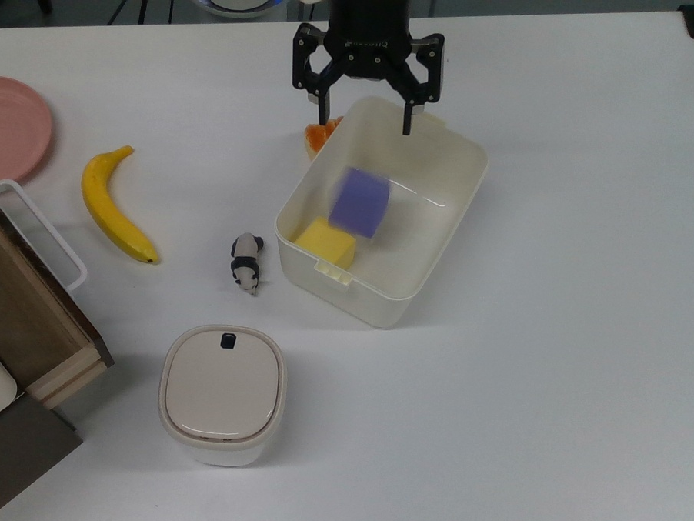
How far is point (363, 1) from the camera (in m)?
0.584
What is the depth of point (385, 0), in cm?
58.3
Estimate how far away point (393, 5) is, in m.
0.590
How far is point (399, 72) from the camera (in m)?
0.671
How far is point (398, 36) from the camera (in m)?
0.630
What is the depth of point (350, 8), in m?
0.593
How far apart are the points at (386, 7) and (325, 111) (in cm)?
14.9
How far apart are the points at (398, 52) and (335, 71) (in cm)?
6.4
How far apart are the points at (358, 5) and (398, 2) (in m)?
0.036
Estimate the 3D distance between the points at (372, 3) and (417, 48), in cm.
7.5
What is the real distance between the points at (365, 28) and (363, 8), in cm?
1.8
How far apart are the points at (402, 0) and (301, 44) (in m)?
0.109
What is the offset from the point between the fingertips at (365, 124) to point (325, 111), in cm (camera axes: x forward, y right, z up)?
-0.6, -4.2, 1.2
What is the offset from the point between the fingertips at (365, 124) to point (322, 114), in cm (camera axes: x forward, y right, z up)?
-0.9, -4.5, 0.8
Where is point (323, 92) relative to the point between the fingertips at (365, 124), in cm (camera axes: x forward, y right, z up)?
-2.5, -4.5, 2.7
